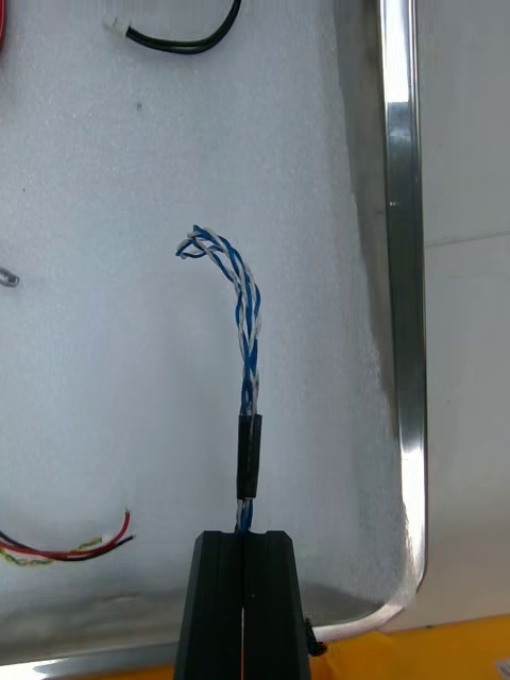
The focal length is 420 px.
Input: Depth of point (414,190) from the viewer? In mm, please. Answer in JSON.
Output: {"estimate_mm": 135}
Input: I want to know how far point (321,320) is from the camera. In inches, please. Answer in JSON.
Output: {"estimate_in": 6.7}
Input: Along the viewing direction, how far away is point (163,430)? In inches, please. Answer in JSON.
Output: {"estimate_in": 7.1}
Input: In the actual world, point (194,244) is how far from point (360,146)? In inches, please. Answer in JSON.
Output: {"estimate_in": 2.8}
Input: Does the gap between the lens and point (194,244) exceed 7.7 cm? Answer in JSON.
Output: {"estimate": true}
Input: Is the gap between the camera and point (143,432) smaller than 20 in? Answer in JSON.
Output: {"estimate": true}
